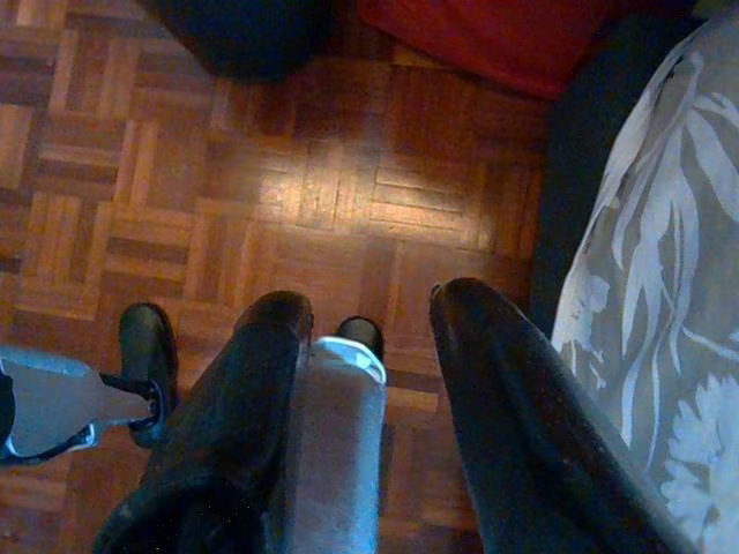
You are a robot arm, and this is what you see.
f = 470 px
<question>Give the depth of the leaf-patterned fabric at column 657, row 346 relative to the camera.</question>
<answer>32.8 centimeters, roughly.</answer>
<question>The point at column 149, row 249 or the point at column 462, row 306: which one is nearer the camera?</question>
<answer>The point at column 462, row 306 is nearer.</answer>
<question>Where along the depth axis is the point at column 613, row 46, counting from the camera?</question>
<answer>Roughly 44.5 centimeters from the viewpoint.</answer>
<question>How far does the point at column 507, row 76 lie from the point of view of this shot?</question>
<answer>That's 64.3 centimeters.</answer>
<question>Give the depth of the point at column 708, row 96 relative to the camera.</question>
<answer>The point at column 708, row 96 sits about 30.9 centimeters away.</answer>
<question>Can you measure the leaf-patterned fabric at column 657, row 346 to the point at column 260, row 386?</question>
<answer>Around 34.7 centimeters.</answer>
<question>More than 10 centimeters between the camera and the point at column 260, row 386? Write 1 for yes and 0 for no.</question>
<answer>0</answer>
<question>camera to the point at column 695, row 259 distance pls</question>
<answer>Its depth is about 30.2 centimeters.</answer>
